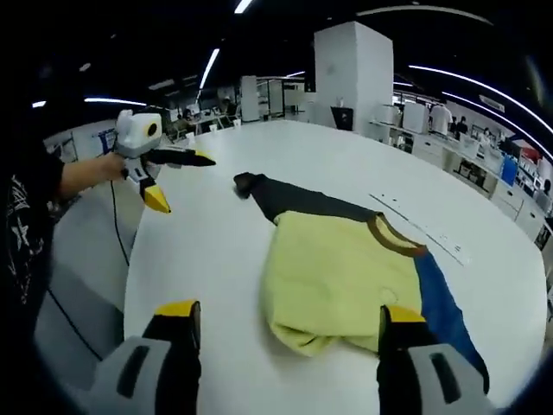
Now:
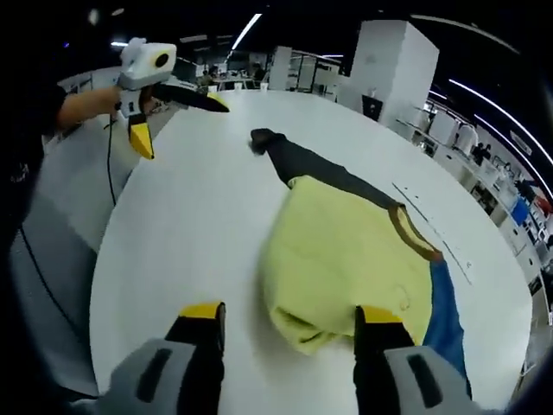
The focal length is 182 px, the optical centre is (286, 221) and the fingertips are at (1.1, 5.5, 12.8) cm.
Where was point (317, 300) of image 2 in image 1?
[309, 313]
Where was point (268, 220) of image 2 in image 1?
[261, 257]
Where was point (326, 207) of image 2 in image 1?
[308, 234]
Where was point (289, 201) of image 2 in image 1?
[276, 237]
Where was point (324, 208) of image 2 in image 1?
[307, 237]
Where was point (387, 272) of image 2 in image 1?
[371, 278]
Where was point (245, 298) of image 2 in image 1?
[252, 321]
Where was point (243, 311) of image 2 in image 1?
[253, 330]
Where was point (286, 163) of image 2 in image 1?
[270, 202]
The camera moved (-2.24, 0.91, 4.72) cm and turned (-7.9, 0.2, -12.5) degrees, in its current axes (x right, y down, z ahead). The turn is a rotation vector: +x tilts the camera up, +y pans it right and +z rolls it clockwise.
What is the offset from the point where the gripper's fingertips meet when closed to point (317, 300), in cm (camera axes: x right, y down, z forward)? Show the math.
Match in image 1: (309, 313)
Lens distortion: too large to triangulate
Estimated depth ~ 12.1 cm
Right of the camera ~ 2.2 cm
Down from the camera ~ 5.7 cm
Offset = (right, down, depth) - fingertips = (2.2, 5.7, 12.1) - (1.1, 5.5, 12.8) = (1.1, 0.2, -0.7) cm
Between the fingers? yes
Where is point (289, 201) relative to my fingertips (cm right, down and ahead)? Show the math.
Match in image 1: (276, 237)
Lens distortion: small
With the camera's turn undone = (276, 237) rotated by (7.9, -0.2, 12.5) degrees = (275, 209)
Parallax in x = 275 - 289 = -14 px
Pixels from centre = 275 - 286 = -11 px
Depth = (focal length * move right - pixels from centre * move ahead) / parallax = (182 * (-2.24) - (-11) * 4.72) / (-14) = (-407.68 - (-51.92)) / (-14) = -355.76 / (-14) = 25.4 cm
Right of the camera = (x - centre x) * depth / focal length = (289 - 286) * 25.4 / 182 = 0.4 cm
Down from the camera = (y - centre y) * depth / focal length = (201 - 221) * 25.4 / 182 = -2.8 cm
Offset = (right, down, depth) - fingertips = (0.4, -2.8, 25.4) - (1.1, 5.5, 12.8) = (-0.7, -8.3, 12.6) cm
Between the fingers? no
